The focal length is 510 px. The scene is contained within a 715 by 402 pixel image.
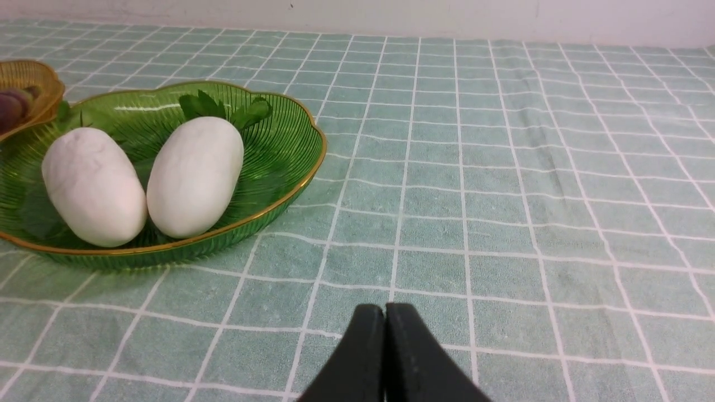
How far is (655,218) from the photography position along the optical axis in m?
0.380

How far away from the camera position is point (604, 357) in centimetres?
28.0

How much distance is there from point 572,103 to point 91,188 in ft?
1.524

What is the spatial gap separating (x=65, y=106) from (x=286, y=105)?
18.1 cm

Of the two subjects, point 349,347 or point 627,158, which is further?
point 627,158

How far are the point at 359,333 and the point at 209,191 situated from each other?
0.896ft

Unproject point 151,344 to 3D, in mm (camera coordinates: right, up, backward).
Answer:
(-121, -75, -284)

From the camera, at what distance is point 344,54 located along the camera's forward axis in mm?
674

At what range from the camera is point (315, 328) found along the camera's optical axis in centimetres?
29.6

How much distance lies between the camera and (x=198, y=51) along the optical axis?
0.679 m

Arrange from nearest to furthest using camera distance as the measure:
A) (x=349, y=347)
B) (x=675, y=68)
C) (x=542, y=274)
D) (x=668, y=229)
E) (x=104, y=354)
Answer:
(x=349, y=347) → (x=104, y=354) → (x=542, y=274) → (x=668, y=229) → (x=675, y=68)

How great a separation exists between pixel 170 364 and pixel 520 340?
19.4cm

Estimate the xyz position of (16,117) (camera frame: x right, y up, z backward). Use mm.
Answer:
(-332, 88, -479)

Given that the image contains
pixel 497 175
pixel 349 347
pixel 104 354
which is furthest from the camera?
pixel 497 175

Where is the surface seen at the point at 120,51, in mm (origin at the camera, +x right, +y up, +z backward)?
(-330, 211, -678)

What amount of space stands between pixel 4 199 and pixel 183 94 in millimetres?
171

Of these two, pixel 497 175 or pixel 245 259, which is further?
pixel 497 175

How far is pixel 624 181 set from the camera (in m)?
0.421

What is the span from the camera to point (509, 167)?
440 millimetres

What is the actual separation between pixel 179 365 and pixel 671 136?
46.9cm

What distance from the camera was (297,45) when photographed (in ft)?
2.304

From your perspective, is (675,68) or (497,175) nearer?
(497,175)

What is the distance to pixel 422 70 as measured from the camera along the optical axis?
628 millimetres
